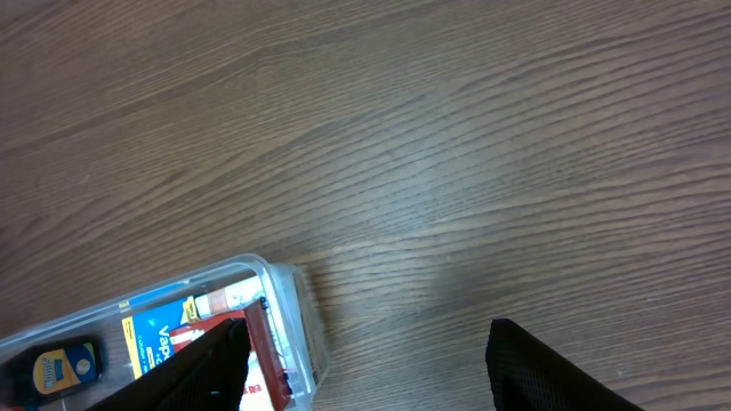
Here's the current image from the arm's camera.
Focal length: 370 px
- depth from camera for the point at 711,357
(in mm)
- 290 millimetres
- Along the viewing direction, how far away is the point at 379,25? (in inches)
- 14.5 inches
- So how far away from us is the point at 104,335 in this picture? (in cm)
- 39.1 centimetres
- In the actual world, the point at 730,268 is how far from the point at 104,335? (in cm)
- 58.3 centimetres
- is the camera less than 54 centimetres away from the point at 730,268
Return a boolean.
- True
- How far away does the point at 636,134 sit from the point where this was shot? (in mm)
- 315 millimetres
